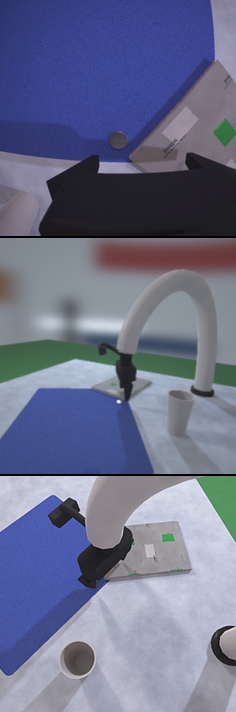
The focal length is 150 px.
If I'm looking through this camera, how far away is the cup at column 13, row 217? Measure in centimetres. 14.7 cm
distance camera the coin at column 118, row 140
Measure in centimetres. 17.6 cm
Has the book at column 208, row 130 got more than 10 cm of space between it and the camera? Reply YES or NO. YES
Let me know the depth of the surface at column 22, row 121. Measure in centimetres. 17.8 cm
